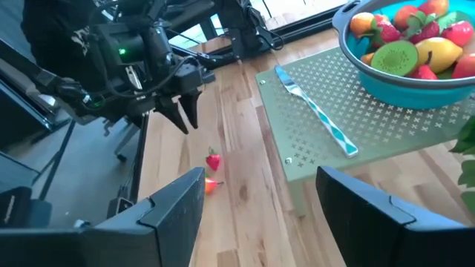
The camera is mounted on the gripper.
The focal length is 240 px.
Relative to the jaws, the side-to-side position of the slim silver knife at (350, 149) is 12.4 cm to the right.
Relative to the jaws, the side-to-side position of the small red toy strawberry at (213, 159) is 7.5 cm to the left.
Relative to the jaws, the side-to-side position of the bowl at (410, 93) is 18.4 cm to the right.
Moving straight along its axis, the tool tip reaches the level of the small red toy strawberry at (213, 159) after 37.7 cm.
